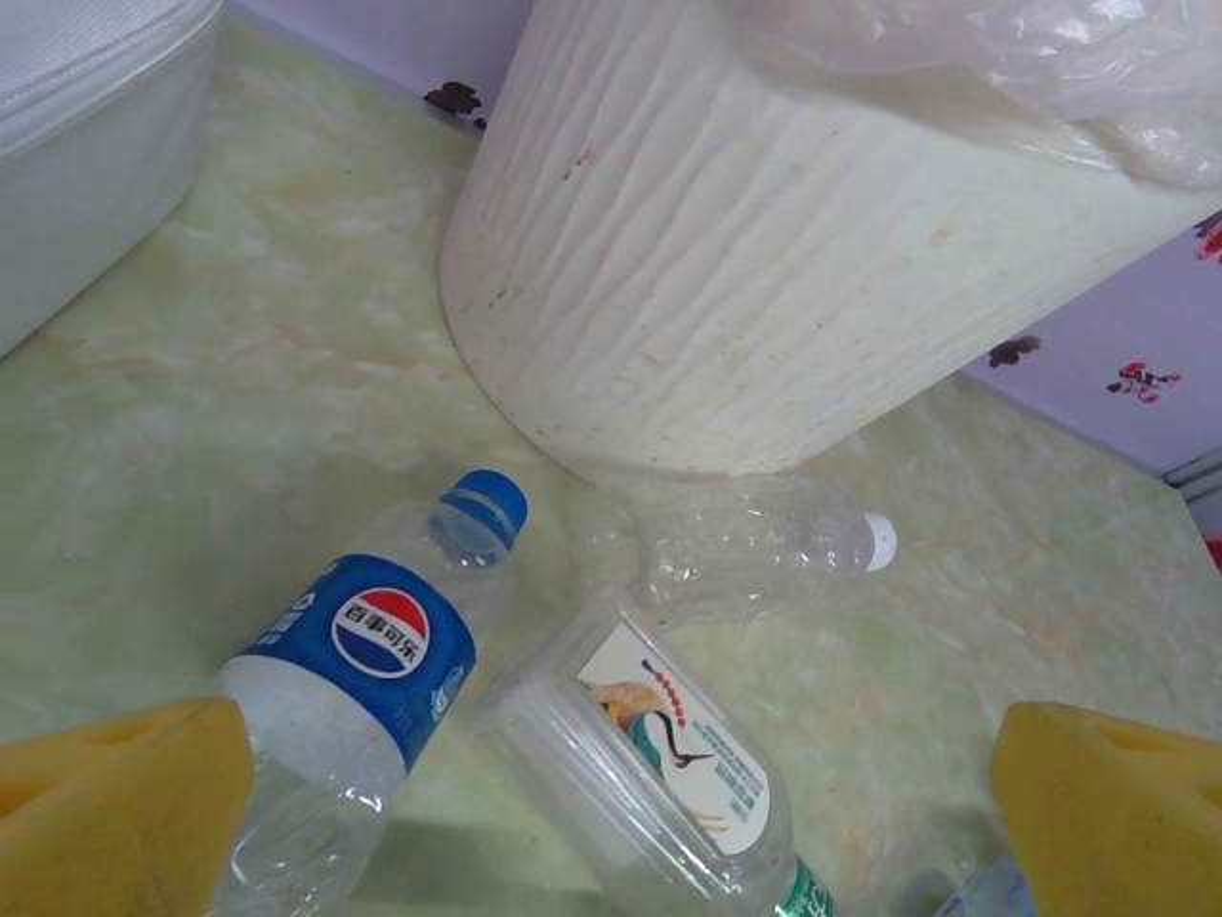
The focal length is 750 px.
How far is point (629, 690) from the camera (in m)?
0.230
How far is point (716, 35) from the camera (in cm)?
19.3
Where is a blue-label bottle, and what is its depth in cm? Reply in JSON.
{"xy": [365, 669], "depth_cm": 19.4}
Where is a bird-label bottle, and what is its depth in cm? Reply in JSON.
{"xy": [659, 767], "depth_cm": 22.3}
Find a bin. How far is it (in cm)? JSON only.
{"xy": [764, 268], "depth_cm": 23.1}
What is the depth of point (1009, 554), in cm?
50.5
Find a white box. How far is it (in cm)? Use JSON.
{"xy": [77, 155], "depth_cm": 21.5}
